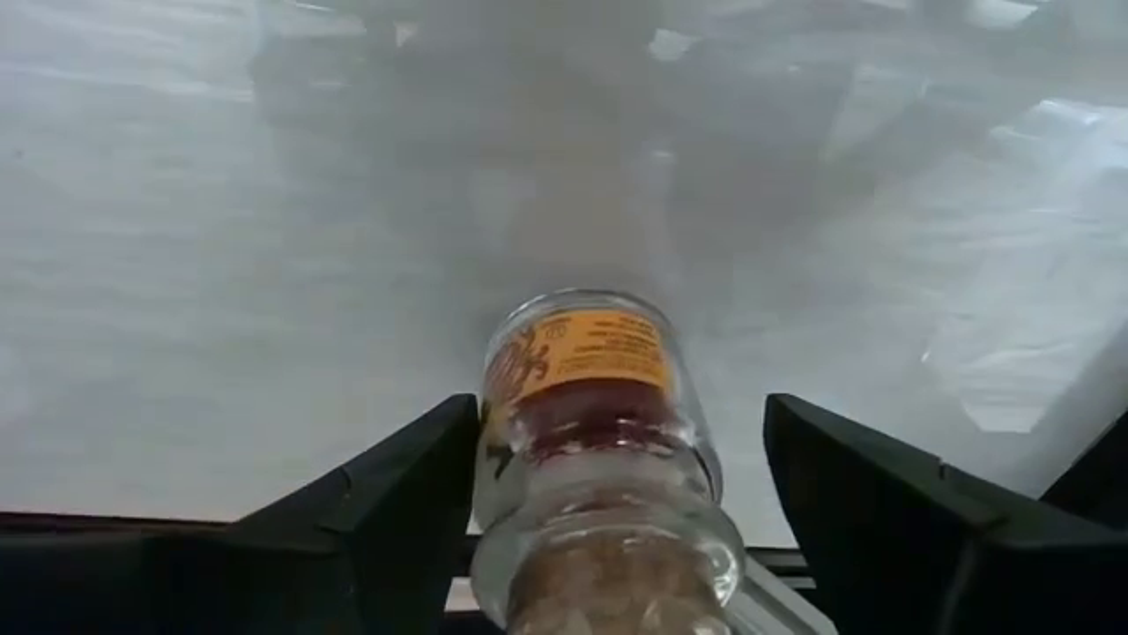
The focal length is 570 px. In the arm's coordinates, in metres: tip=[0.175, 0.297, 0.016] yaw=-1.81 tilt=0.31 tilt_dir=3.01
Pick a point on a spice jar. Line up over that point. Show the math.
Spice jar: pixel (600, 440)
Going straight down, the gripper lands at: (620, 350)
Error right in the picture: about -0.008 m
Error up in the picture: about 0.015 m, after correcting for the viewing angle (in raw pixels, the point is below the landing spot)
Picture right, in the arm's axes = (cos(yaw), sin(yaw)) = (cos(-1.81), sin(-1.81)) = (-0.237, -0.972)
Picture up, in the arm's axes = (-sin(yaw), cos(yaw)) = (0.972, -0.237)
Move = error right * picture right + error up * picture up = -0.008 * (-0.237, -0.972) + 0.015 * (0.972, -0.237) = (0.016, 0.004) m
New position = tip + move = (0.175, 0.297) + (0.016, 0.004) = (0.191, 0.301) m
Length of the move = sqrt(0.016^2 + 0.004^2) = 0.016 m
Lined up to begin with (within 0.02 m)? 0.016 < 0.02, so yes
